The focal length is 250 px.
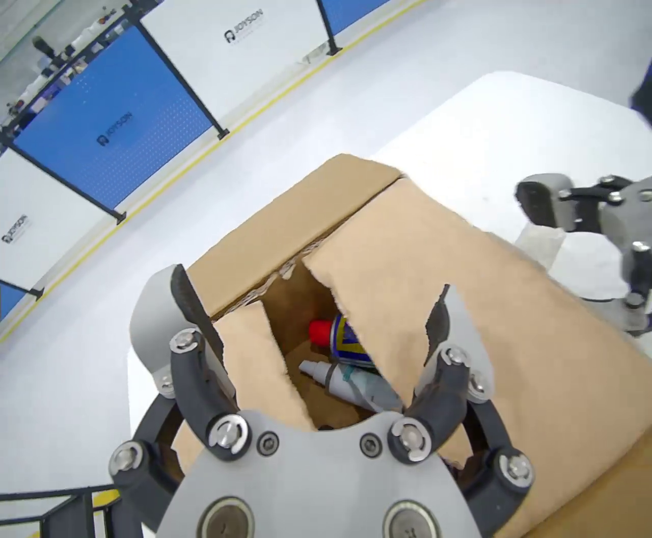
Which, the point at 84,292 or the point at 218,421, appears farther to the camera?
the point at 84,292

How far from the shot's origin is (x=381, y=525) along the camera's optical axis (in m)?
0.04

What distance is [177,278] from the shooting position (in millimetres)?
97

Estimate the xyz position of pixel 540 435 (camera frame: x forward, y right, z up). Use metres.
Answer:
(0.118, 0.119, -0.086)

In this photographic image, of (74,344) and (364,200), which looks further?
(74,344)

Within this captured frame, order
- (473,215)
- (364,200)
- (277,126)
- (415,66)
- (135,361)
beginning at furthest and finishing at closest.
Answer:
(277,126) > (415,66) > (135,361) > (473,215) > (364,200)

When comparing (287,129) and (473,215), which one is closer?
(473,215)

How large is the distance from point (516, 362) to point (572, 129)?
456 millimetres

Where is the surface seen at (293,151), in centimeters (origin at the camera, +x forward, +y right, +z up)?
(184.1, -17.3, 92.7)

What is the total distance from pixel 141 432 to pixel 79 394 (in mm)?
2292

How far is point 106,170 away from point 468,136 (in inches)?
116.40

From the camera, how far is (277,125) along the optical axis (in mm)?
2123

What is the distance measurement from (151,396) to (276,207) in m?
0.40

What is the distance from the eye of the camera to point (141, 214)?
2.37 meters

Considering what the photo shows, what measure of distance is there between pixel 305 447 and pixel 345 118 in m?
2.09

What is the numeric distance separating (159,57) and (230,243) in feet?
8.57

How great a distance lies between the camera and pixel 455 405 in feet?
0.22

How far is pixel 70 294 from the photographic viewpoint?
7.245 feet

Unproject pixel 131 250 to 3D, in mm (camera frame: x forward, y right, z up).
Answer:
(2118, -1649, 206)

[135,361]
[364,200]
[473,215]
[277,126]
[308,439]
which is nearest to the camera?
[308,439]

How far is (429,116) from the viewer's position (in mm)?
475

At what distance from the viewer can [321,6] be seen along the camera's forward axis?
81.44 inches

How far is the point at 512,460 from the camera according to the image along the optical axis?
0.06 meters
